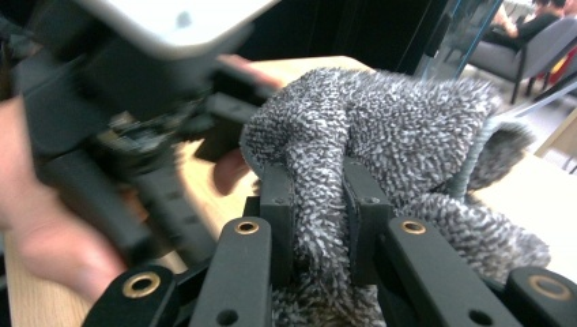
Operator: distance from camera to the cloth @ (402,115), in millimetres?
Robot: ~102 millimetres
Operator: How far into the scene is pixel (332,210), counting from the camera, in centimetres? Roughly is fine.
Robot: ~8 centimetres
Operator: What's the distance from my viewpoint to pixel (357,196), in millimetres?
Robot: ~77 millimetres
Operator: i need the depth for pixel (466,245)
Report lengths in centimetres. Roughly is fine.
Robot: ~9 centimetres
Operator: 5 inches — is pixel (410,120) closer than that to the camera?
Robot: yes
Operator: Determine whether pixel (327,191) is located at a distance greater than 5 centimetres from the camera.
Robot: yes
